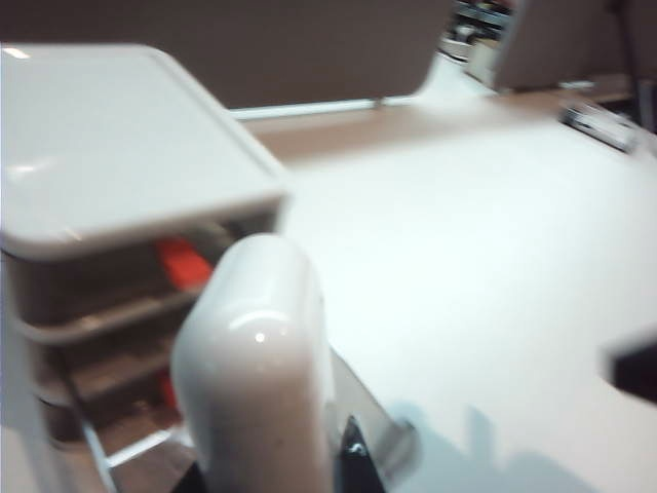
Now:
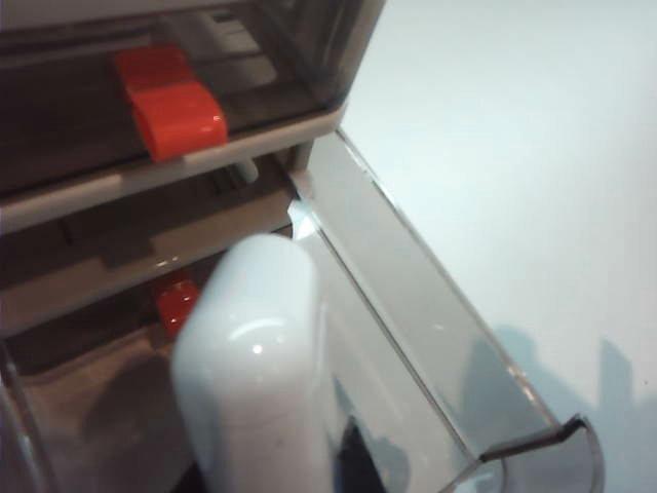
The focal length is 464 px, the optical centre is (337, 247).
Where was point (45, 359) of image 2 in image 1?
[85, 430]
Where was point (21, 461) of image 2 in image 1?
out of view
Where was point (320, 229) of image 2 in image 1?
hidden
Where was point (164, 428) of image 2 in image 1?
[162, 477]
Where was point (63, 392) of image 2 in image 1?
[94, 455]
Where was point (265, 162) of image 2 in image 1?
hidden
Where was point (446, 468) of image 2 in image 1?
out of view
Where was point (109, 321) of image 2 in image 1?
[128, 403]
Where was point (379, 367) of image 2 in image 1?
hidden
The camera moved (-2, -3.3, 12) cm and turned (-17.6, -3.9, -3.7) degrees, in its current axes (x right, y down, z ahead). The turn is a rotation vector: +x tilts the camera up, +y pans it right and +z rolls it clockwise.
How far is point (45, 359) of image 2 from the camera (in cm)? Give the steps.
Same point in image 1: (85, 430)
Lens distortion: small
With the camera's turn undone = (85, 430) rotated by (17.6, 3.9, 3.7) degrees = (133, 262)
Shift in y = 262 − 359 = -97 px
Pixels from centre = 262 − 247 = 15 px
Depth = (focal length × move down − pixels from centre × move ahead) / shift = (464 × (-3.3) − 15 × 12) / (-97) = (-1531.2 − 180) / (-97) = -1711.2 / (-97) = 17.6 cm
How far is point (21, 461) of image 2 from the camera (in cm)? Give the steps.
Same point in image 1: out of view, so can't triangulate
Estimated depth ≈ 16.4 cm
